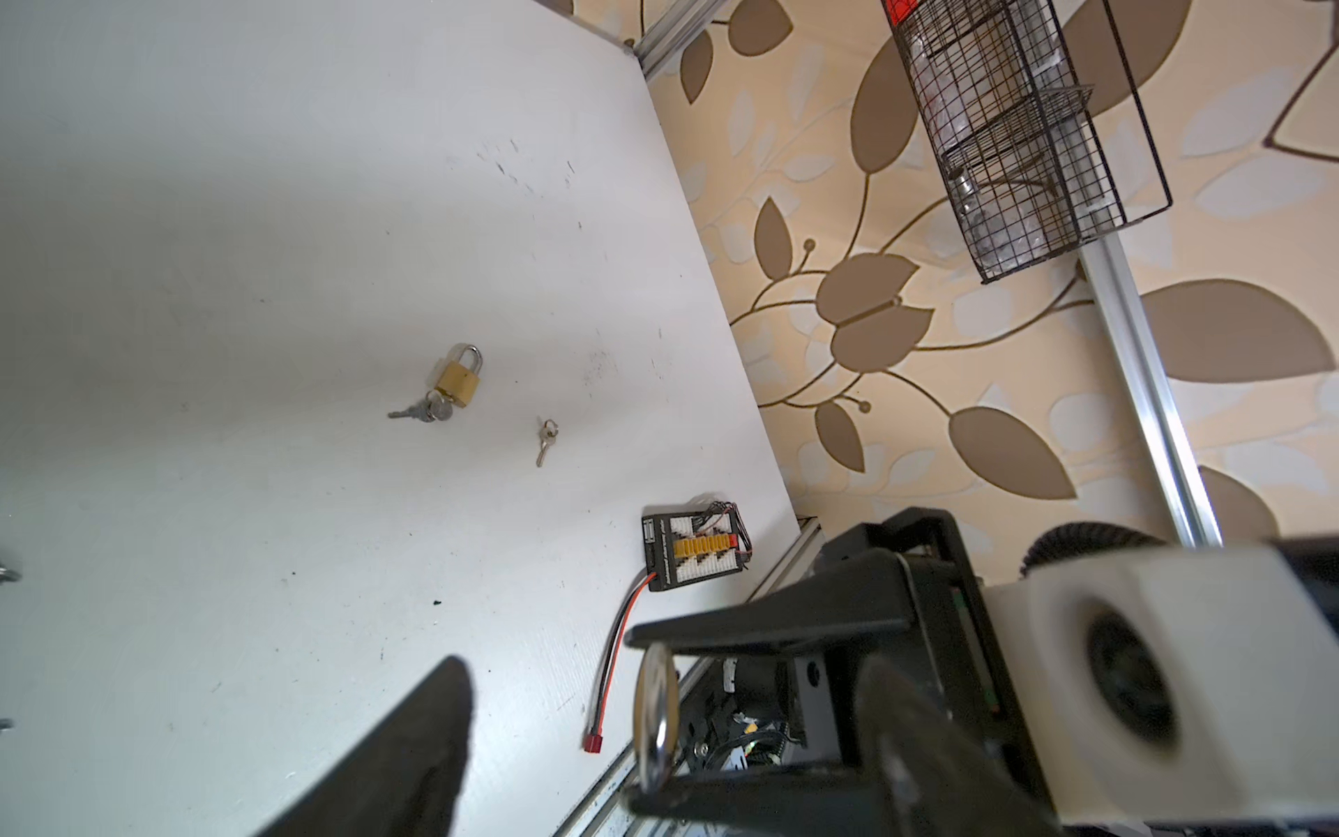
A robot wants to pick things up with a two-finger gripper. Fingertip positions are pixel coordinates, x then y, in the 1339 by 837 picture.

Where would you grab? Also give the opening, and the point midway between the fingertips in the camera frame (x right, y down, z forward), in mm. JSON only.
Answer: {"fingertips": [[419, 376], [477, 413]], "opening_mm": 47, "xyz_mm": [-162, -15, 344]}

